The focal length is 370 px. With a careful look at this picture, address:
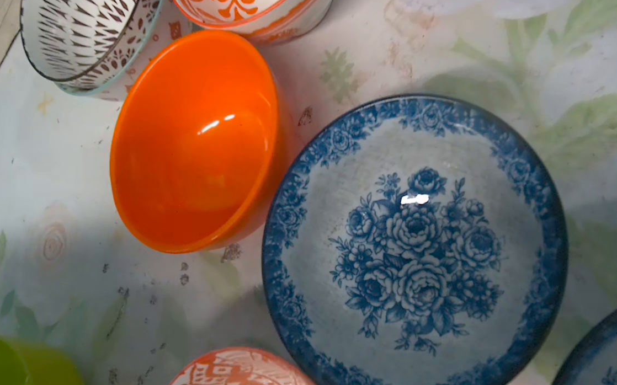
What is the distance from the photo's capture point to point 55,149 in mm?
355

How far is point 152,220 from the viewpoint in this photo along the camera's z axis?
0.211 meters

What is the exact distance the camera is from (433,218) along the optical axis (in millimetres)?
179

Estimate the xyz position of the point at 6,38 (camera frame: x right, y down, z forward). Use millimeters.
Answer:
(-315, -146, 421)

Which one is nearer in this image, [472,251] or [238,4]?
[472,251]

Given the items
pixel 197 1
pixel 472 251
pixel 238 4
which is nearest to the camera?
pixel 472 251

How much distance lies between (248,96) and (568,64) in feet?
0.558

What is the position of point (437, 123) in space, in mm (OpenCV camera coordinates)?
(53, -26, 156)

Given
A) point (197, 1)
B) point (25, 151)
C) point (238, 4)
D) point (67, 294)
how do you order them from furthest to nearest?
point (25, 151)
point (67, 294)
point (238, 4)
point (197, 1)

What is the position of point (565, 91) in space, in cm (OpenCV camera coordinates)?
(12.3, -4.4, 18.1)

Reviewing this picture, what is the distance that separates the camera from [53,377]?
0.796 ft

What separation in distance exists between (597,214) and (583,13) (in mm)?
92

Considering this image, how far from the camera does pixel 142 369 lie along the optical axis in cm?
25.5

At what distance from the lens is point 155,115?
23.1 cm

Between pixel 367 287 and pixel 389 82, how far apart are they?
0.111 m

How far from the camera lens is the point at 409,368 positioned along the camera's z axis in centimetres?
15.3

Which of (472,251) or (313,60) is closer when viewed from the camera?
(472,251)

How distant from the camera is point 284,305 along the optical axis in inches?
6.28

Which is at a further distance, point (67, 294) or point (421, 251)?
point (67, 294)

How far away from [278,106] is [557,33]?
14.0 centimetres

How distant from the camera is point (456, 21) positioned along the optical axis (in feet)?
0.698

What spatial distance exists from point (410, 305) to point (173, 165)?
16.1 cm

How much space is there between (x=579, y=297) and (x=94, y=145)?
35.9cm
